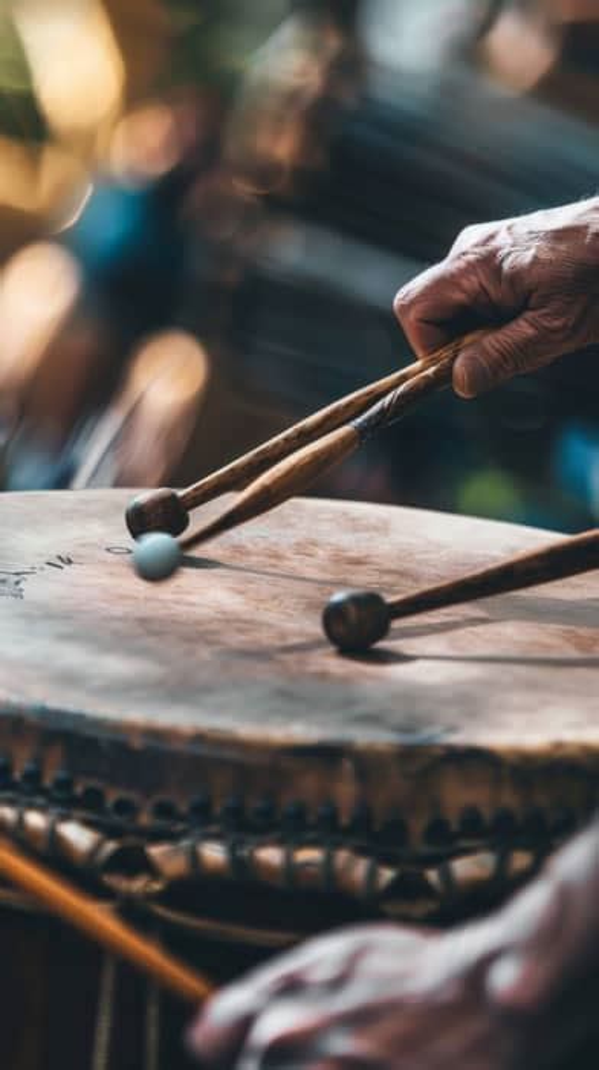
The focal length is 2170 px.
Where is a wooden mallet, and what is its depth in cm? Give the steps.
Pixel: (269, 451)
Edges: (129, 528), (480, 332)
Size in the image = √((480 − 129)² + (528 − 332)²) = 402 px
True size ≈ 26.9 cm
Distance = focal length × true size ÷ size in the image = 2170 × 26.9 ÷ 402 = 145.2 cm
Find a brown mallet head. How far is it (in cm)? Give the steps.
Pixel: (356, 619)
Edges: (324, 630), (388, 609)
Size in the image = √((388 − 324)² + (630 − 609)²) = 67 px
True size ≈ 3.7 cm
Distance = focal length × true size ÷ size in the image = 2170 × 3.7 ÷ 67 = 119.8 cm
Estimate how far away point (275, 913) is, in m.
1.108
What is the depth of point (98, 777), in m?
1.098
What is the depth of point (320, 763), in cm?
107.4
